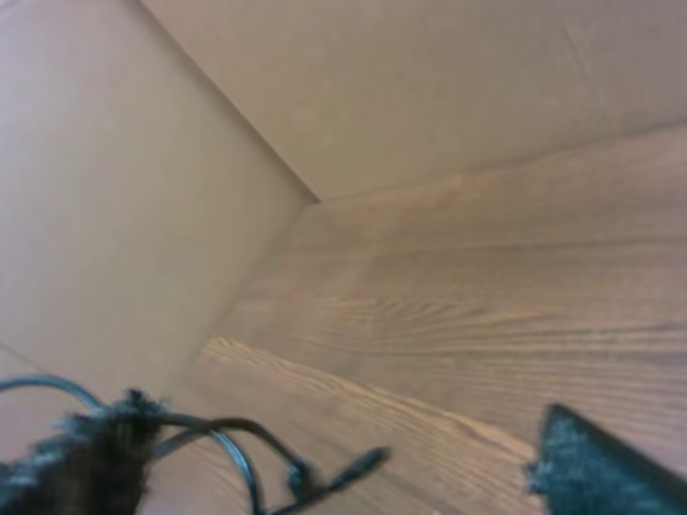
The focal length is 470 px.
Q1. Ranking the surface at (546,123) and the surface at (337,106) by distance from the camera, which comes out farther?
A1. The surface at (337,106).

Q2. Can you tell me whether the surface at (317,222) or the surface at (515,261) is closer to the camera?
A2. The surface at (515,261).

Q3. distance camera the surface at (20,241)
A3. About 80.9 cm.

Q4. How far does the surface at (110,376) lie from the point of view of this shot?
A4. About 88.2 cm.

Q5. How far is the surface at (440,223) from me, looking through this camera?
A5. About 67.7 cm.

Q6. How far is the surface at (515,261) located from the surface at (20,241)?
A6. About 80.8 cm.

